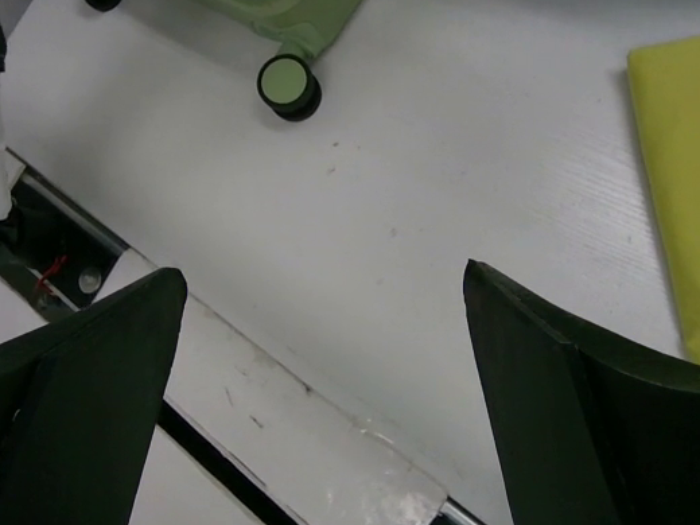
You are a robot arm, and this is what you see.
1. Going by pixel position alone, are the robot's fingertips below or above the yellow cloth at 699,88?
below
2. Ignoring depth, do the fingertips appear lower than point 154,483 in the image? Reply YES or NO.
NO
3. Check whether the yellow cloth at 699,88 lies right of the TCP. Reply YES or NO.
YES
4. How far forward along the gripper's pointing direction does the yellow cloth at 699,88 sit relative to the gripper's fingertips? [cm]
~24.8 centimeters
